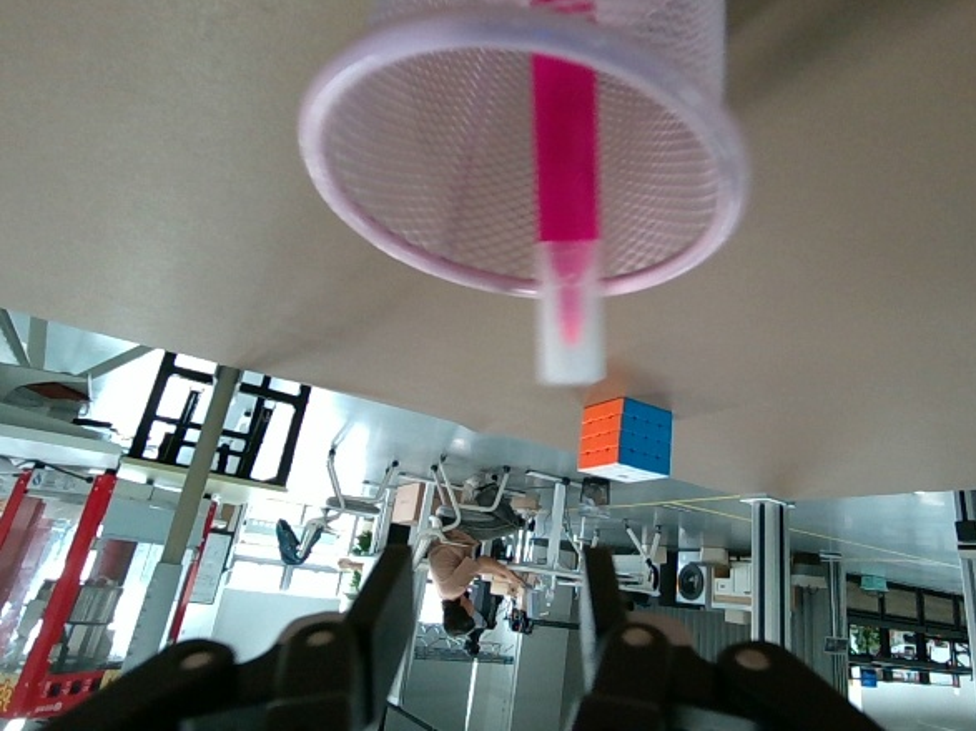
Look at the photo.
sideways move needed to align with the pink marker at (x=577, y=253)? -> Looks like 1.9 centimetres to the right.
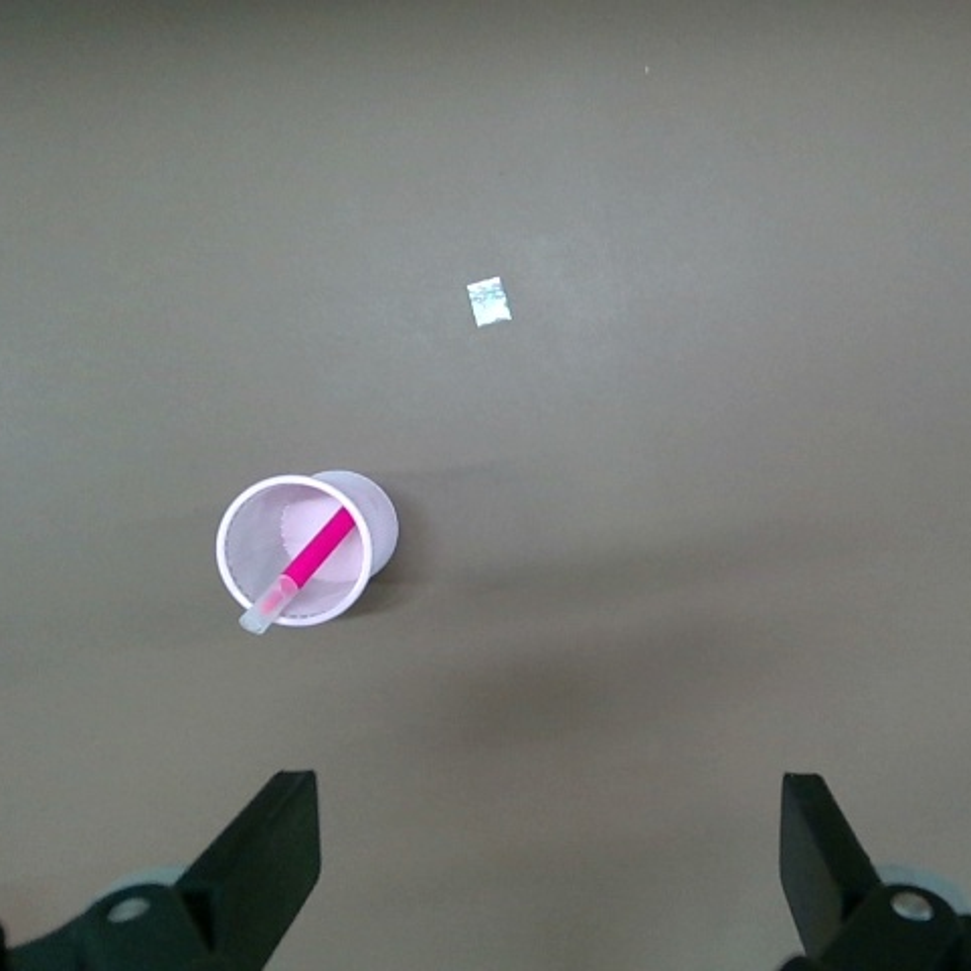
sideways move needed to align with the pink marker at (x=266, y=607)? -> Looks like 18.5 centimetres to the left.
